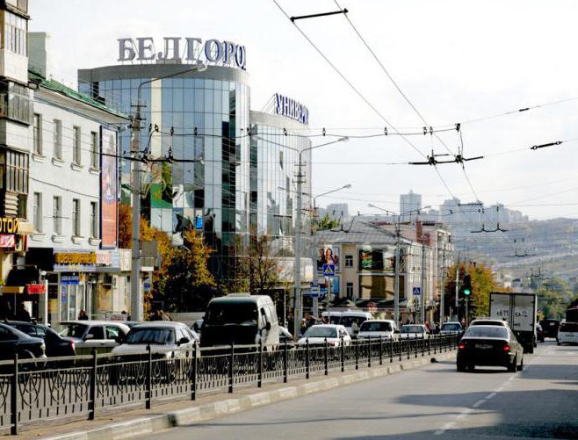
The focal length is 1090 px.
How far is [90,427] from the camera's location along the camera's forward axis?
15.1m

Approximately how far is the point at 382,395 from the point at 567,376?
38.8 ft

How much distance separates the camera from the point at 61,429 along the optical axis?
1501cm

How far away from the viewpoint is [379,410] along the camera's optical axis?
19387 millimetres

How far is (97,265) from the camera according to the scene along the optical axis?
50.8 meters

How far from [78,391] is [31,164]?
3222 centimetres

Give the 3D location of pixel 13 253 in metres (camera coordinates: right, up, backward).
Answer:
(-11.07, -1.34, -44.00)

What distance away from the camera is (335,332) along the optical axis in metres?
42.5

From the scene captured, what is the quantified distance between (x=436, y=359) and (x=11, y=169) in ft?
61.2

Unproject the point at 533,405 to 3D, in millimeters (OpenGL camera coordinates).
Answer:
(4717, -3574, -21125)

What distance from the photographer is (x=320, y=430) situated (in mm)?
15635

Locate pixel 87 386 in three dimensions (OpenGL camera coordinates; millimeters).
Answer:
(-3015, -2496, -16381)

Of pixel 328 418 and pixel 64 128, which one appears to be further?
pixel 64 128

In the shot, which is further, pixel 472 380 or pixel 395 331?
pixel 395 331

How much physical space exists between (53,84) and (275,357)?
28.1 meters

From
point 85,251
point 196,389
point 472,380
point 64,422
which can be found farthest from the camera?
point 85,251

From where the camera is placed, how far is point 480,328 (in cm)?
3505

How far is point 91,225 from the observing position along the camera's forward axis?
2105 inches

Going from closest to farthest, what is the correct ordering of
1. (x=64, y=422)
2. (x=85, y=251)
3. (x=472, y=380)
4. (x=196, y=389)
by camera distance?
1. (x=64, y=422)
2. (x=196, y=389)
3. (x=472, y=380)
4. (x=85, y=251)

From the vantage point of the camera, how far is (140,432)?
610 inches

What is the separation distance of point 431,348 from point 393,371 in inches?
558

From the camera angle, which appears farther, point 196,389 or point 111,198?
point 111,198

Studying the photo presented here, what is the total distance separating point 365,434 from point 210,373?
6704 millimetres
